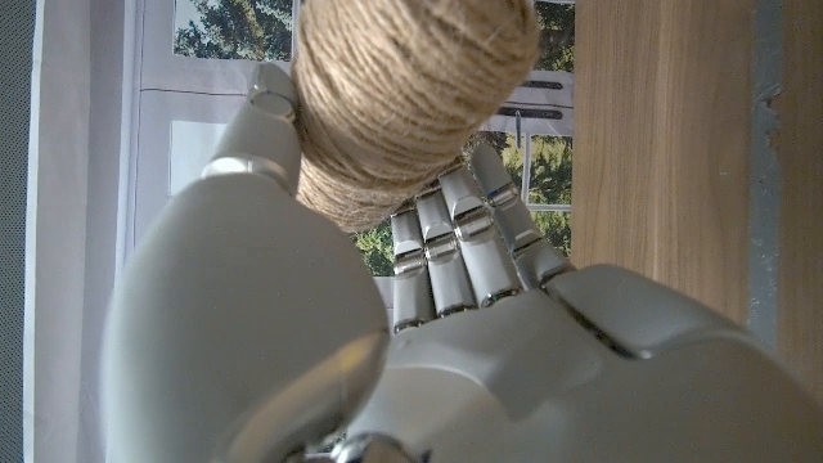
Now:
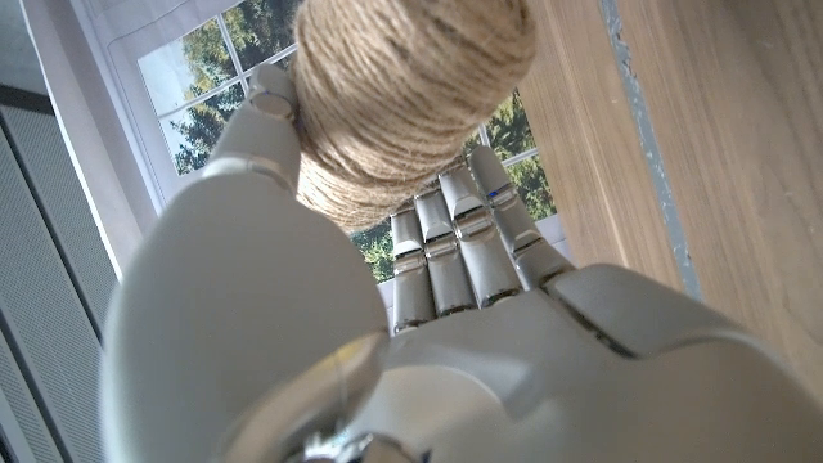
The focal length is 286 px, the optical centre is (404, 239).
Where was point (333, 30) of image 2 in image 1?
moved
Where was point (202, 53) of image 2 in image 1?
out of view
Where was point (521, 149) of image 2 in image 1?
[557, 201]
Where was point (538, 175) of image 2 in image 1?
[564, 233]
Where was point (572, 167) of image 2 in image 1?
[618, 235]
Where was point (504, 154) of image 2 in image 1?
[539, 198]
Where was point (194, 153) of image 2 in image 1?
[204, 38]
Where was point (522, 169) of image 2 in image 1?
[552, 220]
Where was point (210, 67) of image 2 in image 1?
out of view
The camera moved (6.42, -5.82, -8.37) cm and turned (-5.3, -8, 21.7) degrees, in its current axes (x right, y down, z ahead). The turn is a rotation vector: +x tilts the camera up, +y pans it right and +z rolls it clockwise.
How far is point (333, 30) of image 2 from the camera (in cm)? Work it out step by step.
Same point in image 1: it moved, so can't triangulate
Estimated depth ≈ 8.0 cm
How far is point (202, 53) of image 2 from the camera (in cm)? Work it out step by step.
Same point in image 1: out of view, so can't triangulate
Estimated depth ≈ 57.1 cm
